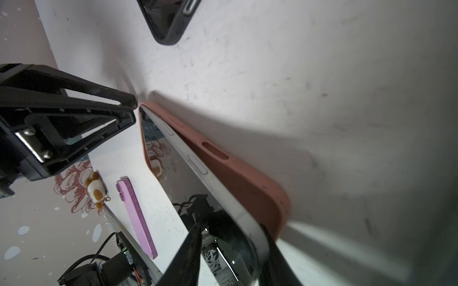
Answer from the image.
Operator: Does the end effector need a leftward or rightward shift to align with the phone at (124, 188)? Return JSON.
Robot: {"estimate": "left"}
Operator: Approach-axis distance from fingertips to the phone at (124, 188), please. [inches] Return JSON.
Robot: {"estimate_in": 6.3}
